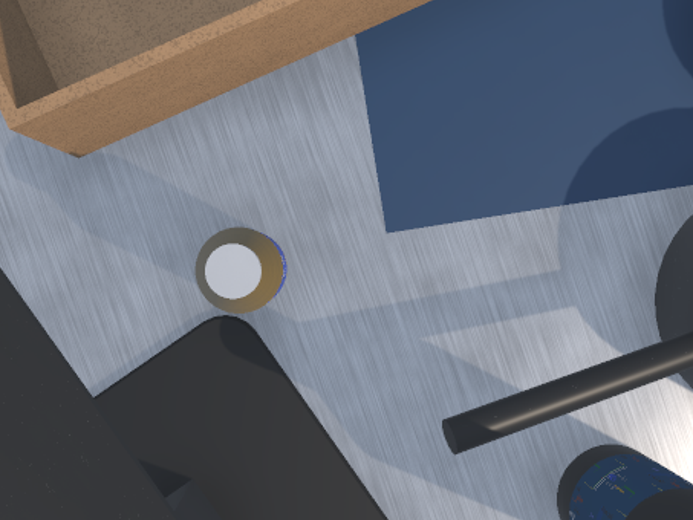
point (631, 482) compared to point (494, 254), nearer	point (631, 482)
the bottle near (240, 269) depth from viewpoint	61.3 centimeters
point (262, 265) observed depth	63.5 centimeters
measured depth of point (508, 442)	77.0 centimeters
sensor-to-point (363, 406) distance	76.7 centimeters
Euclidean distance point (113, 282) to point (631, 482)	36.1 centimeters
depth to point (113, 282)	76.3 centimeters
